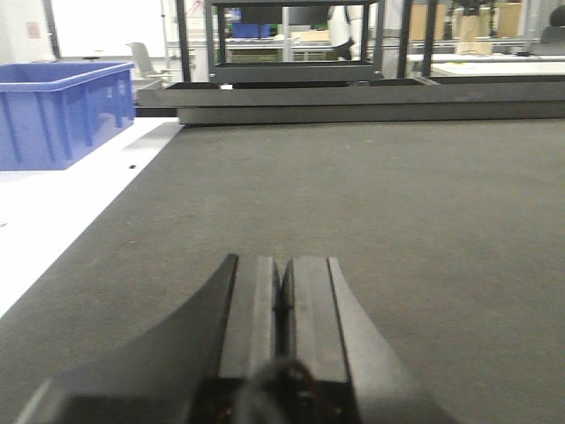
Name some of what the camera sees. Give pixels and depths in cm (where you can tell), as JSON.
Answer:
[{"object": "black rack", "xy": [296, 44]}, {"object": "blue bin", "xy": [62, 110], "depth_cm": 82.0}]

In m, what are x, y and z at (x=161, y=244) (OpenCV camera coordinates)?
(-0.120, 0.056, 0.474)

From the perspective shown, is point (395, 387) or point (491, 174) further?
point (491, 174)

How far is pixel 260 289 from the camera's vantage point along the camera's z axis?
0.329 feet

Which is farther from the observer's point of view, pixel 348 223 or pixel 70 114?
pixel 70 114

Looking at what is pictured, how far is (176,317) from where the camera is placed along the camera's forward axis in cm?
9.1

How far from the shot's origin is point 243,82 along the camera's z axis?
1.726 m

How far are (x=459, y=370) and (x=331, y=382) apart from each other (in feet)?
0.842

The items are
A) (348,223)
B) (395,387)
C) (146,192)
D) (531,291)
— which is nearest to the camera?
(395,387)

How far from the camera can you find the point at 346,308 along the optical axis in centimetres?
9.6

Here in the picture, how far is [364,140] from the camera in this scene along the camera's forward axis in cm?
86.1

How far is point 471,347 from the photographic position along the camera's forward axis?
0.308 meters

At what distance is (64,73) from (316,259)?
117.9 centimetres

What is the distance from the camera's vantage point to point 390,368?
0.077 metres

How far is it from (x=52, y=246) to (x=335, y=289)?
1.666ft

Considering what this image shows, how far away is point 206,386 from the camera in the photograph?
0.067 meters

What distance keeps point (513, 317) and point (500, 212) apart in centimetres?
22.3

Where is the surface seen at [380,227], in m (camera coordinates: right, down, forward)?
(0.123, 0.039, 0.495)
